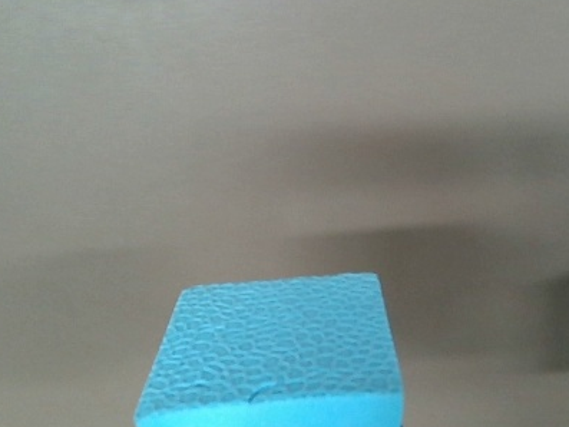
From the viewpoint of this photo, the block @ <275, 417> is 11.4 cm away.
As for the spot at <304, 9> and the spot at <477, 407>, the farther away is the spot at <477, 407>.
The spot at <427, 320> lies at roughly 31.7 cm from the camera.
The block @ <275, 417> lies at a distance from the spot at <154, 6> of about 23.0 cm.
Measured from the camera, the spot at <273, 125> is 29.3 cm away.
Looking through the camera, the spot at <154, 6> is about 28.2 cm away.
Measured in 3D, the distance from the spot at <477, 407> to the spot at <427, 320> is 7.0 cm.
The straight-line distance between the spot at <192, 397> and the spot at <93, 251> is 21.9 cm.
